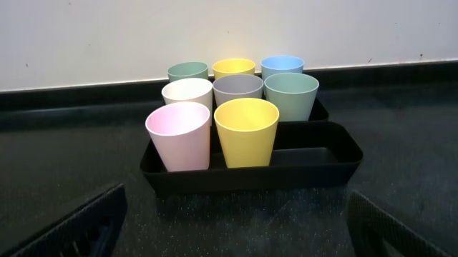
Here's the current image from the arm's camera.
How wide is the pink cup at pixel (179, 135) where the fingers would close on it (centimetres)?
6.6

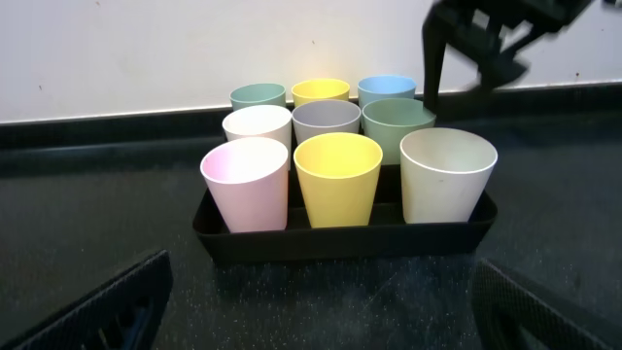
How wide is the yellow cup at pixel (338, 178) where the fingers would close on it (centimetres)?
6.4

